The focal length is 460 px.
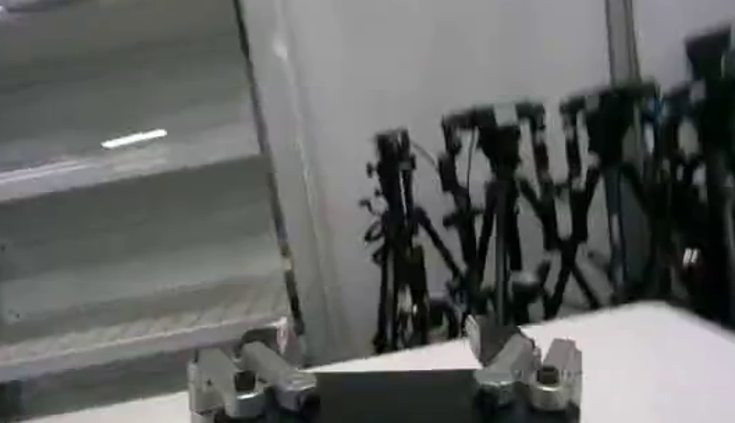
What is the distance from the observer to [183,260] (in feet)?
4.265

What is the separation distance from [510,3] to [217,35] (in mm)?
911

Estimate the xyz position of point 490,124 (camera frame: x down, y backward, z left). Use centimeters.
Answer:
(-19.9, -107.1, -28.4)

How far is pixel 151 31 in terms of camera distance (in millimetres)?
1141

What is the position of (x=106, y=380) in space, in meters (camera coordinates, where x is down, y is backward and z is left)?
(0.483, -1.289, 0.746)

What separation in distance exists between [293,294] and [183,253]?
618 millimetres

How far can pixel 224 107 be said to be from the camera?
1.313 metres

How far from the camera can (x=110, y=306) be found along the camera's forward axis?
1.233 meters

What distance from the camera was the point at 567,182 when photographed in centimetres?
123.8

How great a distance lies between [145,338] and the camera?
934 millimetres

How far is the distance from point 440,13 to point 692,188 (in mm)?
883

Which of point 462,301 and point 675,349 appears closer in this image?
point 675,349

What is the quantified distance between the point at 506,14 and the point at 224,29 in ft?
2.871

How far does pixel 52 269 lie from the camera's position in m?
1.280

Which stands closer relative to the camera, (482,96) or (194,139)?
(194,139)

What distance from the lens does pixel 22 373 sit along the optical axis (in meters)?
0.921

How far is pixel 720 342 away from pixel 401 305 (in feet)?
2.213

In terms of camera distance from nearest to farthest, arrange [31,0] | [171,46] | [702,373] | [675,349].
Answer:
[702,373] < [675,349] < [31,0] < [171,46]

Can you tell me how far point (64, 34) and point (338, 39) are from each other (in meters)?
0.733

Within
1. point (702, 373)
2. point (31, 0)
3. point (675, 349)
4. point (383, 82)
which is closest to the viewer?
point (702, 373)

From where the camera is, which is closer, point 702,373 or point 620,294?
point 702,373

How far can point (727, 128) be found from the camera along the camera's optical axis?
109.2 cm

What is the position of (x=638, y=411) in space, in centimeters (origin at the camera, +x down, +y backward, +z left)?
(15.2, -34.1, -20.7)
